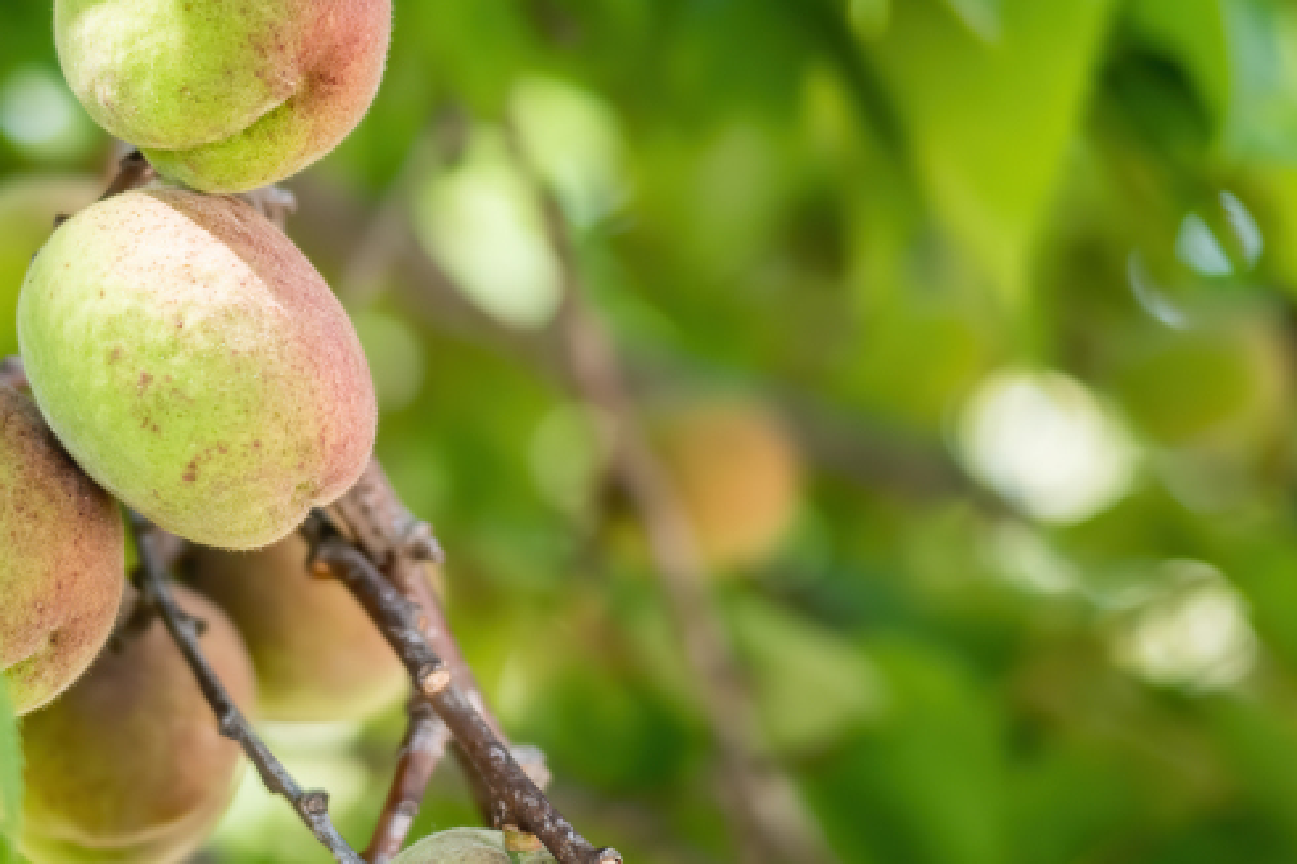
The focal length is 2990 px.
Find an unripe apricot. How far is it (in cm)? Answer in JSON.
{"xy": [196, 363], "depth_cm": 32.9}
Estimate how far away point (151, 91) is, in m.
0.34
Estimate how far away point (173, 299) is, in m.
0.33
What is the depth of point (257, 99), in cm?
34.2
